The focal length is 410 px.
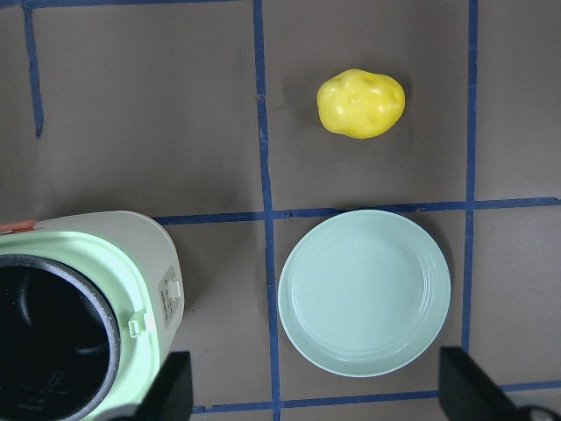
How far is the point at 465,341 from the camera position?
507 mm

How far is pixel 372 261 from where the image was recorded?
0.48m

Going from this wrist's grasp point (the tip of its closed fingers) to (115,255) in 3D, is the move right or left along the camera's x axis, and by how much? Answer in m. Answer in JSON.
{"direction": "left", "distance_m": 0.138}

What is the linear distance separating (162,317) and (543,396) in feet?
1.64

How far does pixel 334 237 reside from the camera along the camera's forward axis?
467 millimetres

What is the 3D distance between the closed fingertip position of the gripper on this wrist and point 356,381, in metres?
0.39

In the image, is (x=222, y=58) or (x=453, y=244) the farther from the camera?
(x=453, y=244)

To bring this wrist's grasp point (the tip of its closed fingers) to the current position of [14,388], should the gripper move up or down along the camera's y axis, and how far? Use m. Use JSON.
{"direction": "down", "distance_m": 0.090}

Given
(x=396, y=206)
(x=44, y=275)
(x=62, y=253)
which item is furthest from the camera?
(x=396, y=206)

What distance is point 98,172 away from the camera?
45.6cm

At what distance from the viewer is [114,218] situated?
39.3 cm

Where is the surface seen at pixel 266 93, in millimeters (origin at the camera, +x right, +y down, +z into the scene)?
(-21, -128, 452)

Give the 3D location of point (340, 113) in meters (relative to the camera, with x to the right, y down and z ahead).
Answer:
(0.056, -0.097, 0.416)

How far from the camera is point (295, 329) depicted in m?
0.47

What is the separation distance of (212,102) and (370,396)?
407mm

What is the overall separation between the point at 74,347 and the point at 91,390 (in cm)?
9.4

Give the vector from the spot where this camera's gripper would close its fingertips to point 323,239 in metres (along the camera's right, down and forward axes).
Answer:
(0.032, -0.023, 0.305)

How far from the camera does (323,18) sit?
44.3 cm

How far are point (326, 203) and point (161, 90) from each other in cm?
22.4

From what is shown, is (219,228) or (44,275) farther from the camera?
(219,228)

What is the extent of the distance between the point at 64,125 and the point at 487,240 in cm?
50.8

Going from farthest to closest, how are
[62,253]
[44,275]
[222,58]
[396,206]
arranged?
[396,206]
[222,58]
[44,275]
[62,253]

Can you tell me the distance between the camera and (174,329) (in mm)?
394

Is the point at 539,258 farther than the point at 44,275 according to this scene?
Yes

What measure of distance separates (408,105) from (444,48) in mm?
74

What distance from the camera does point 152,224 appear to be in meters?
0.42

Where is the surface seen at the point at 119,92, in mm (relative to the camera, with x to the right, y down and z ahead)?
(-183, -127, 445)
